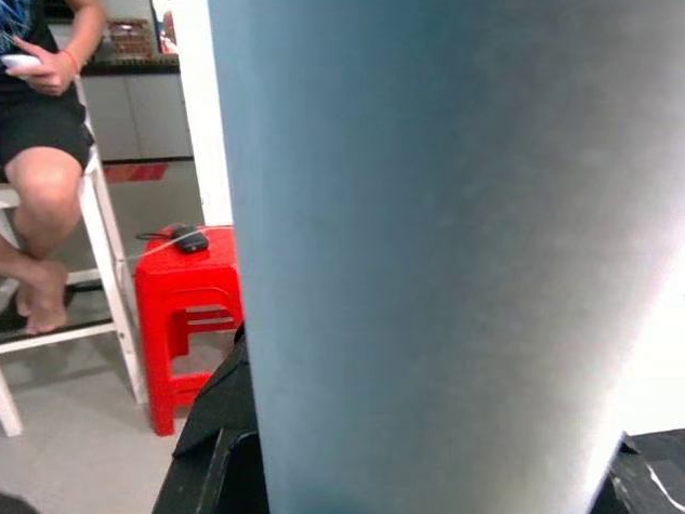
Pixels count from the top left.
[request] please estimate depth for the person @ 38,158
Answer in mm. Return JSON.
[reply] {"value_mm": 897}
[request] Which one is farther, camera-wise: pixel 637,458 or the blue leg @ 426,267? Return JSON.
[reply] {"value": "pixel 637,458"}
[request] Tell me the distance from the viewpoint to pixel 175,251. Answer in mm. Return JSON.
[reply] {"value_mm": 985}
